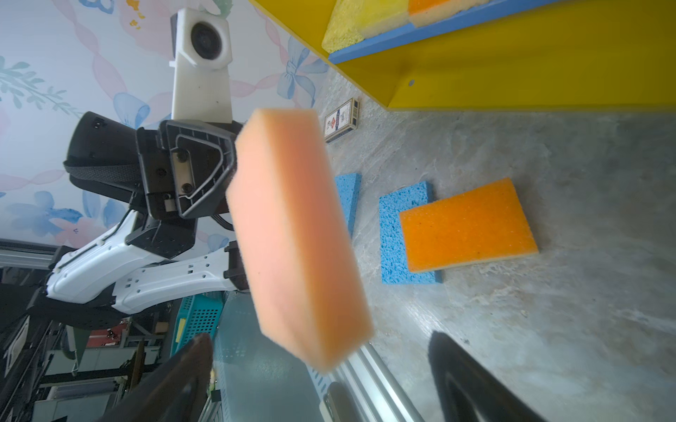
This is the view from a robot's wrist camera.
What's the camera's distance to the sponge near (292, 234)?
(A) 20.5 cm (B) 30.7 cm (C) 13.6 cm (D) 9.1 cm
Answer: D
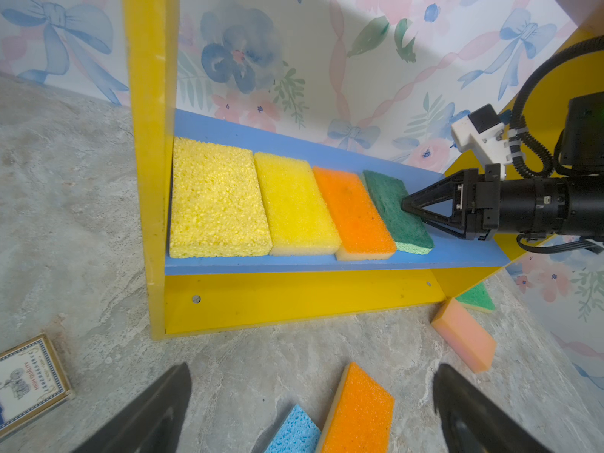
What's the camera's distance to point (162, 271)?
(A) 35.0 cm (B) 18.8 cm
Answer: B
